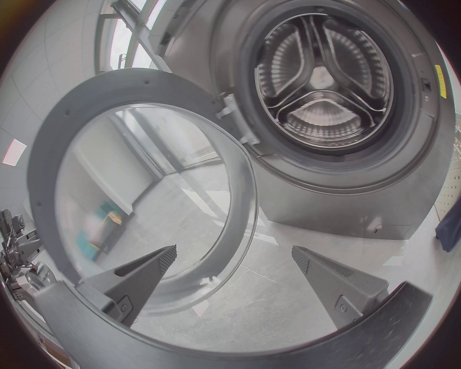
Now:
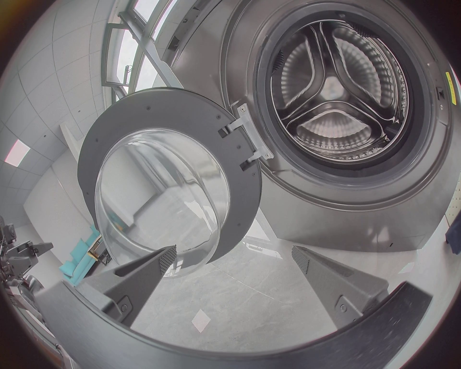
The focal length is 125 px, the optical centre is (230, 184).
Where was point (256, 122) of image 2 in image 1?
[243, 110]
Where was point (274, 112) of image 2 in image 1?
[260, 101]
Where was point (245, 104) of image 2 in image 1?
[231, 94]
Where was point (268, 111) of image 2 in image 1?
[252, 101]
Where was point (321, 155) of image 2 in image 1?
[308, 143]
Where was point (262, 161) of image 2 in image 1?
[249, 146]
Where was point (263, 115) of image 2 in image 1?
[249, 103]
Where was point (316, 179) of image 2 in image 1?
[301, 163]
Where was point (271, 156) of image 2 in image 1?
[257, 141]
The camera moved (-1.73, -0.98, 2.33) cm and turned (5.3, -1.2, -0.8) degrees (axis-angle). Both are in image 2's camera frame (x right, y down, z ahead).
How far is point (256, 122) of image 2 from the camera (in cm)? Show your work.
Match in image 1: (243, 110)
Lens distortion: too large to triangulate
Estimated depth ≈ 23.2 cm
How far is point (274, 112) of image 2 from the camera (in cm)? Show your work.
Match in image 1: (260, 101)
Lens distortion: too large to triangulate
Estimated depth ≈ 21.9 cm
